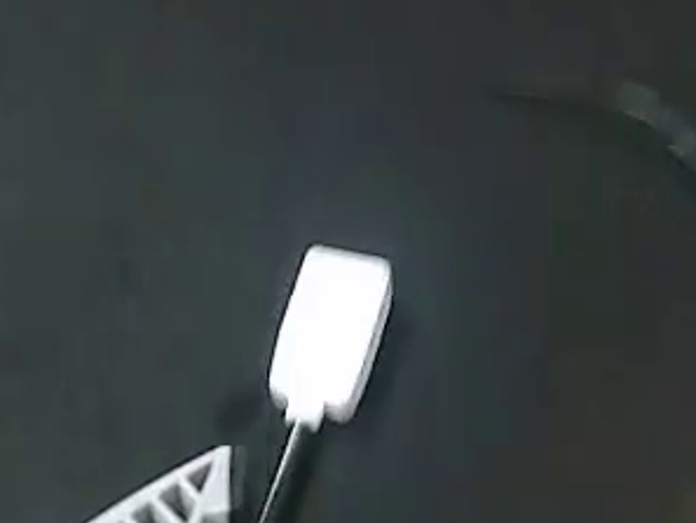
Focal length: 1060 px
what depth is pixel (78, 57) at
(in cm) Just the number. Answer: 39.7
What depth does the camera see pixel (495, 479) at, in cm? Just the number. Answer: 31.1
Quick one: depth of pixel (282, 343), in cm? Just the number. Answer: 32.3
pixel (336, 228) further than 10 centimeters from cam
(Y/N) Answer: Y
